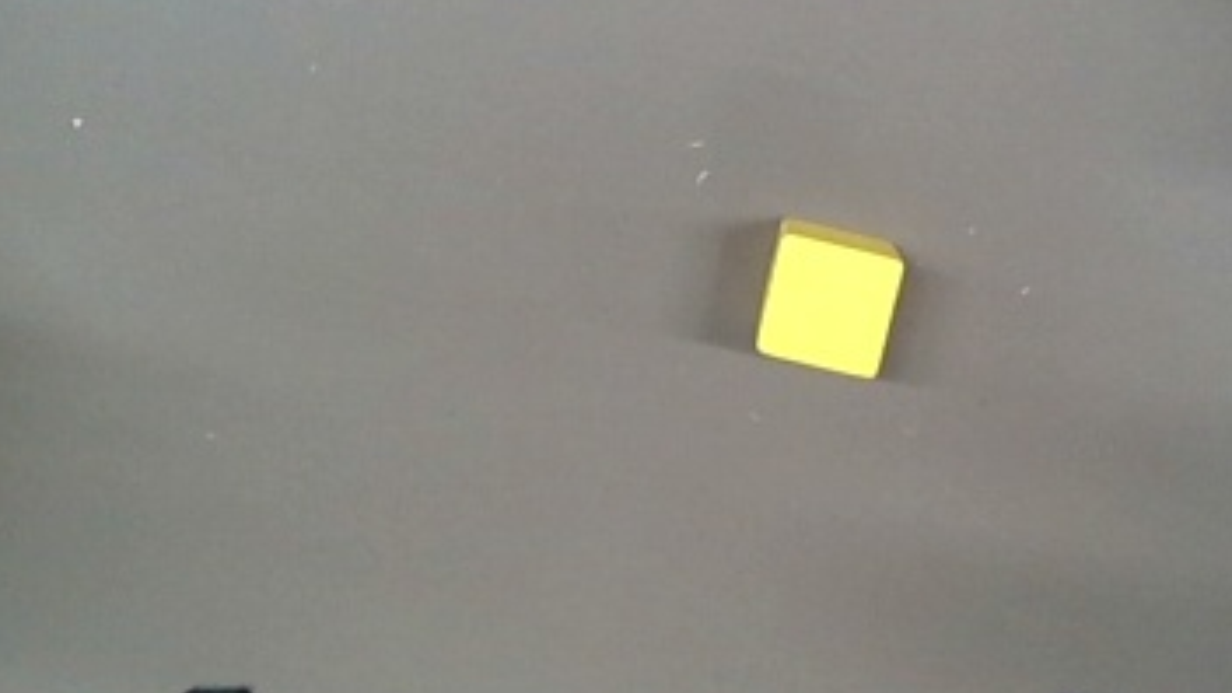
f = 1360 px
need width of the yellow block
Give it in centimetres. Answer in JSON.
Answer: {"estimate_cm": 5.1}
